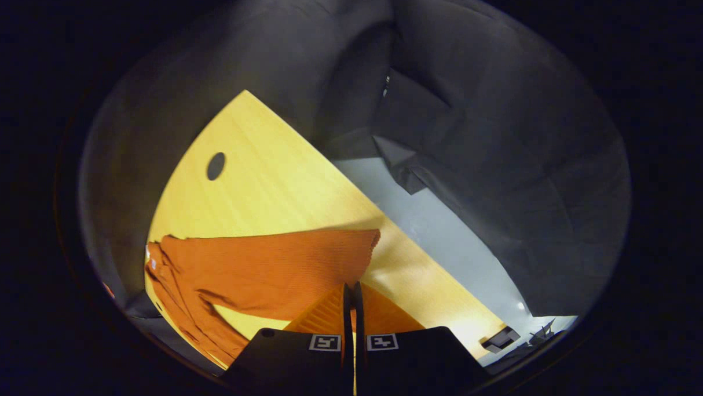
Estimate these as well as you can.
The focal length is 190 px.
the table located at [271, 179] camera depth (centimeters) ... 21.6
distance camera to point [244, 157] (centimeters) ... 23.4
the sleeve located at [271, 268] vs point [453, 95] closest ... sleeve located at [271, 268]
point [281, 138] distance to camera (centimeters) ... 22.4
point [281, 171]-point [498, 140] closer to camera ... point [281, 171]
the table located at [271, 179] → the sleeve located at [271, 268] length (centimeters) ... 12.4
